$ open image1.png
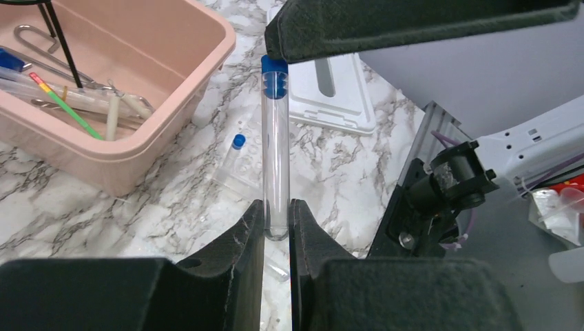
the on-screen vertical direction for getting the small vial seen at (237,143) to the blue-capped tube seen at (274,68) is up
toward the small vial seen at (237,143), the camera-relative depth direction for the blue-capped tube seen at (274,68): farther
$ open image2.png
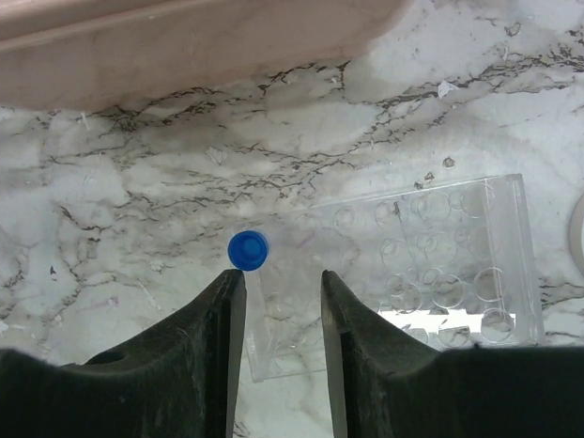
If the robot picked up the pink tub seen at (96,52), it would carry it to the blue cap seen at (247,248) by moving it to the right in the frame.
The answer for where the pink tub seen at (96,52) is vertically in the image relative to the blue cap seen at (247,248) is up.
